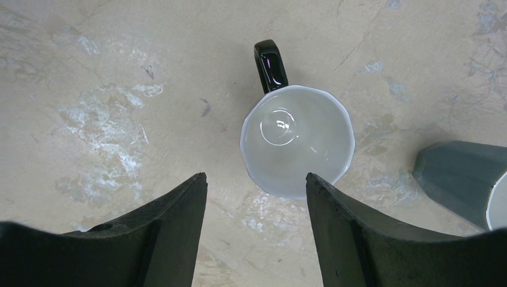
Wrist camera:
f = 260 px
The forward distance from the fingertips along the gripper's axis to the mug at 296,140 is 12.9 cm.
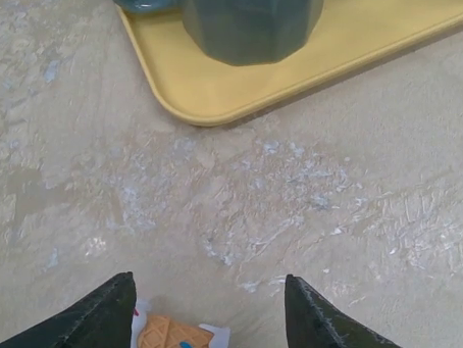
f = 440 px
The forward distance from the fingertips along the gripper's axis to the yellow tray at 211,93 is 14.1 cm.
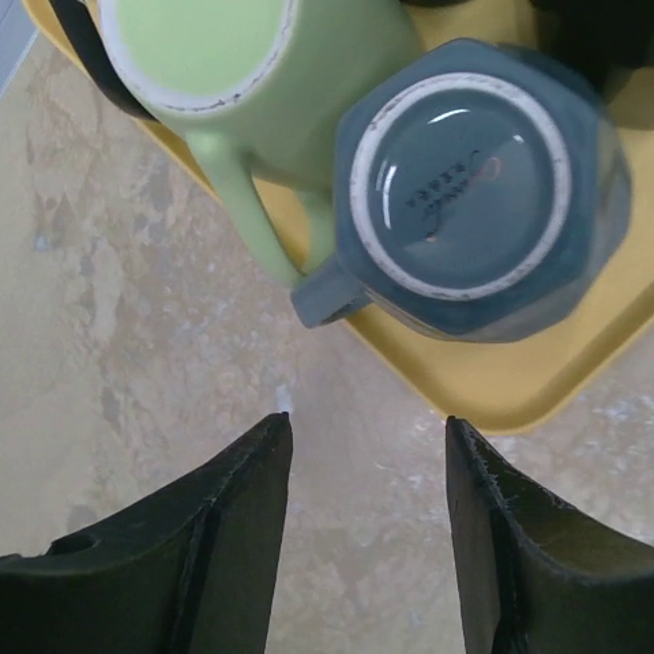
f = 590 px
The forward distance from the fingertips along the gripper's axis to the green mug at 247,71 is 6.1 cm.
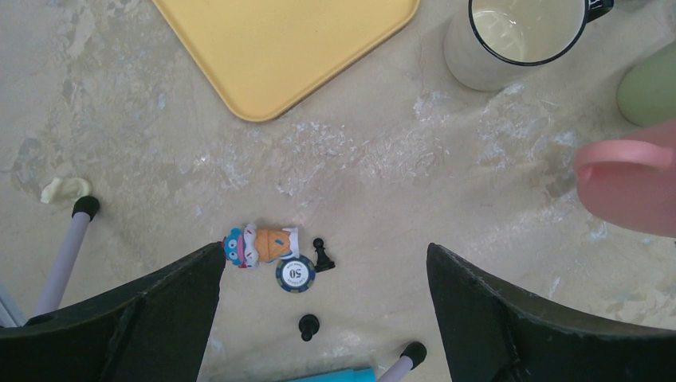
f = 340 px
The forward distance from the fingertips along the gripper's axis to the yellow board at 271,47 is 25.6 cm.
